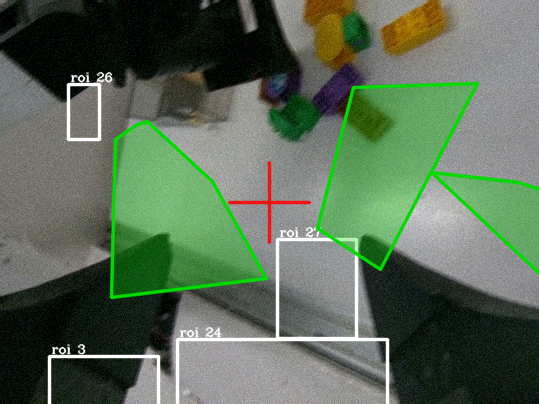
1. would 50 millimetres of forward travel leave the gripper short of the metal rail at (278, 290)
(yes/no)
yes
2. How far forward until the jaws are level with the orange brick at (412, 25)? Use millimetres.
281 millimetres
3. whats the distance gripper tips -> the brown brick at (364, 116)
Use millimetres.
280 millimetres
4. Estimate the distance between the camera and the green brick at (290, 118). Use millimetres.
434 millimetres
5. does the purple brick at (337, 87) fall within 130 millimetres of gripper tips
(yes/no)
no
